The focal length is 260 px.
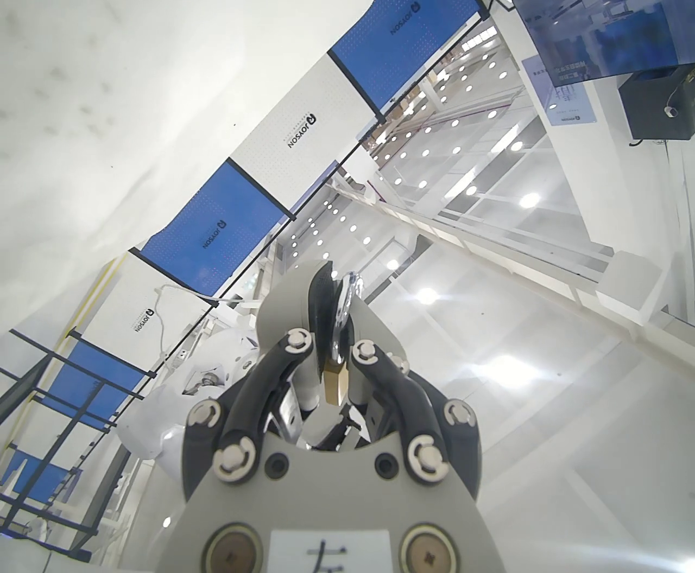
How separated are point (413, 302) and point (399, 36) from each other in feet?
25.612

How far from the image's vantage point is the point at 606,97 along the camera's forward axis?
2160 millimetres

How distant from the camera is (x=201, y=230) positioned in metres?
2.863

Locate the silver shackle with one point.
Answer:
(345, 304)

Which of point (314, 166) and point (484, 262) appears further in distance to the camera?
point (484, 262)

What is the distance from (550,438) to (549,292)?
10.779 ft

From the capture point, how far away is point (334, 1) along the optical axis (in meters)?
0.266

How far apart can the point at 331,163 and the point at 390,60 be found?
3.605 ft

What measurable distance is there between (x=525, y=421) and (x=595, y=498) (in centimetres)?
172.5

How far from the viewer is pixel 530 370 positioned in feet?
19.425

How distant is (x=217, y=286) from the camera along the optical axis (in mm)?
3150

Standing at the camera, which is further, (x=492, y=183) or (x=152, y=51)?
(x=492, y=183)

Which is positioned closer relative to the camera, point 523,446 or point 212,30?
point 212,30

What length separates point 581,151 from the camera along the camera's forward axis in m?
2.704

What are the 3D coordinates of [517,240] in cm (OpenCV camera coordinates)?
(520.9, -135.5, 734.0)

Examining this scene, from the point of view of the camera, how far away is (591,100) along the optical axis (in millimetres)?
2220

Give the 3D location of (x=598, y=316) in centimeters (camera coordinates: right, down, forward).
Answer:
(558.0, 62.4, 521.3)

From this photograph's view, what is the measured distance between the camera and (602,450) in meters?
4.366
